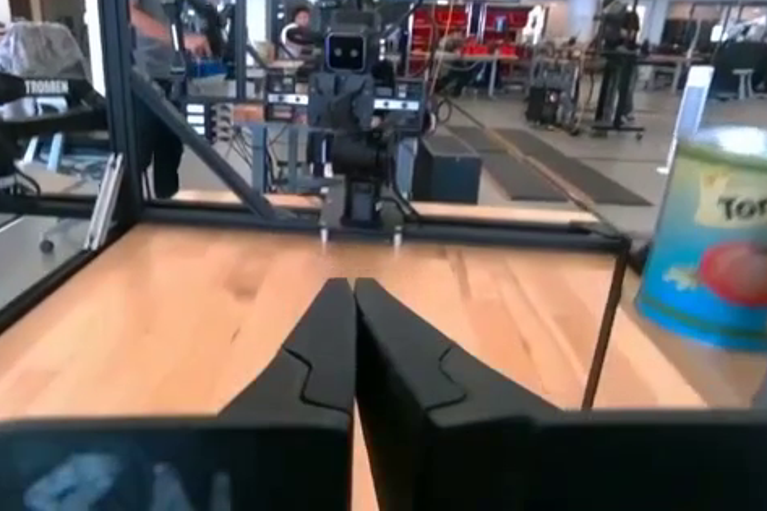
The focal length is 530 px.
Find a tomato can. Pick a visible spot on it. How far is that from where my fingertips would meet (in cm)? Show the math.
Where the fingertips would meet: at (357, 308), depth ≈ 10.9 cm
Tomato can: at (746, 188), depth ≈ 23.2 cm
Forward = object depth - fingertip depth = 23.2 - 10.9 = 12.3 cm
Right of the fingertips ≈ 18.5 cm
Down from the fingertips ≈ -3.1 cm
Straight-line distance = sqrt(forward^2 + right^2 + down^2) = sqrt(12.3^2 + 18.5^2 + (-3.1)^2) = 22.4 cm
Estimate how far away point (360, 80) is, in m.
0.584
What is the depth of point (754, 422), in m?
0.036
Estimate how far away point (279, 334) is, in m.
0.533
